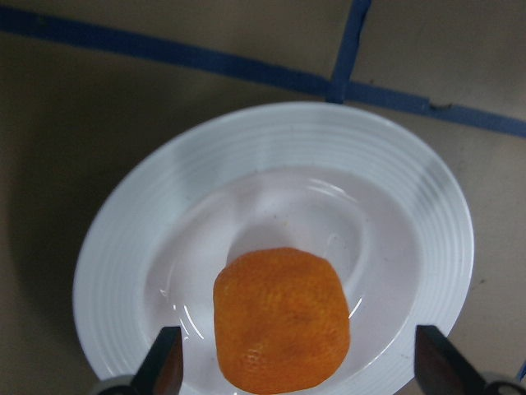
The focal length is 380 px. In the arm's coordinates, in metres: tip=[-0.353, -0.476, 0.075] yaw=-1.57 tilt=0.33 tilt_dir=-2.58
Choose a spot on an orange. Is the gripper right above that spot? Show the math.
Orange: pixel (282, 310)
Going straight down, the gripper lands at: (286, 312)
Offset right in the picture ~ -0.002 m
Offset up in the picture ~ 0.000 m
Picture right, in the arm's axes = (cos(yaw), sin(yaw)) = (cos(-1.57), sin(-1.57)) = (0.001, -1.000)
Picture up, in the arm's axes = (-sin(yaw), cos(yaw)) = (1.000, 0.001)
Move = offset right * picture right + offset up * picture up = -0.002 * (0.001, -1.000) + 0.000 * (1.000, 0.001) = (0.000, 0.002) m
New position = tip + move = (-0.353, -0.476) + (0.000, 0.002) = (-0.353, -0.474) m
Length of the move = sqrt(0.000**2 + 0.002**2) = 0.002 m
Lined up (within 0.02 m)? 0.002 < 0.02, so yes
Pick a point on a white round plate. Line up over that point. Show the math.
White round plate: pixel (331, 181)
Going straight down, the gripper lands at: (286, 312)
Offset right in the picture ~ 0.033 m
Offset up in the picture ~ 0.047 m
Picture right, in the arm's axes = (cos(yaw), sin(yaw)) = (cos(-1.57), sin(-1.57)) = (0.001, -1.000)
Picture up, in the arm's axes = (-sin(yaw), cos(yaw)) = (1.000, 0.001)
Move = offset right * picture right + offset up * picture up = 0.033 * (0.001, -1.000) + 0.047 * (1.000, 0.001) = (0.047, -0.033) m
New position = tip + move = (-0.353, -0.476) + (0.047, -0.033) = (-0.306, -0.509) m
Length of the move = sqrt(0.047**2 + (-0.033)**2) = 0.057 m
Lined up before moving (within 0.02 m)? 0.057 >= 0.02, so no
